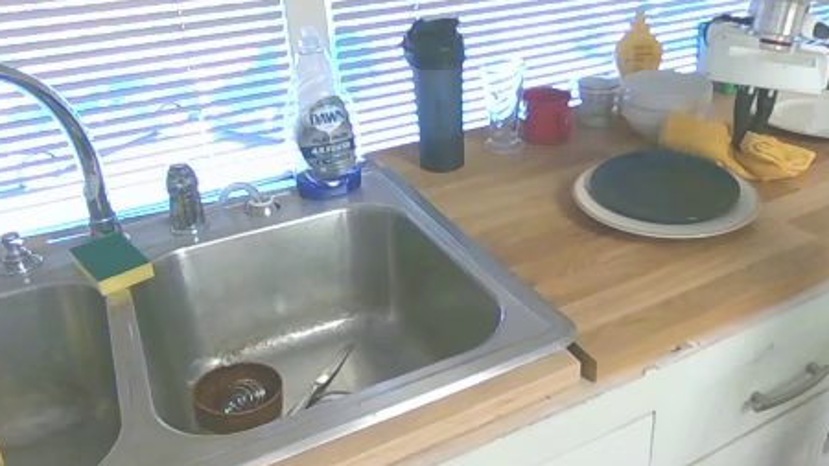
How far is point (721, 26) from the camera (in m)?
1.051
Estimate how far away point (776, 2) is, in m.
1.017
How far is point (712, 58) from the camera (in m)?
1.049
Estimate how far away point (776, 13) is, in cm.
102.0
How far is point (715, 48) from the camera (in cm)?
104.5
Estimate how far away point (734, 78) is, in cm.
106.2
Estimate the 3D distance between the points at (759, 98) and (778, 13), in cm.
13.0
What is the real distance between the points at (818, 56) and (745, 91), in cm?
11.6
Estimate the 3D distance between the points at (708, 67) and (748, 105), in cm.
9.4
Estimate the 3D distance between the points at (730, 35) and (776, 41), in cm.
6.6
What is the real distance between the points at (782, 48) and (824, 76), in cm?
8.2
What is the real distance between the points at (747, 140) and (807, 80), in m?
0.122
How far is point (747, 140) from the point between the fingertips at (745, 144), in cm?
1.5
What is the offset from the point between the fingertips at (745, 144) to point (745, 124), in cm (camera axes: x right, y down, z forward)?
-0.8, -2.9, -2.2
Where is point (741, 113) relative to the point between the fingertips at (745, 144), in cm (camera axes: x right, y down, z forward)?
-1.2, -4.6, -1.8
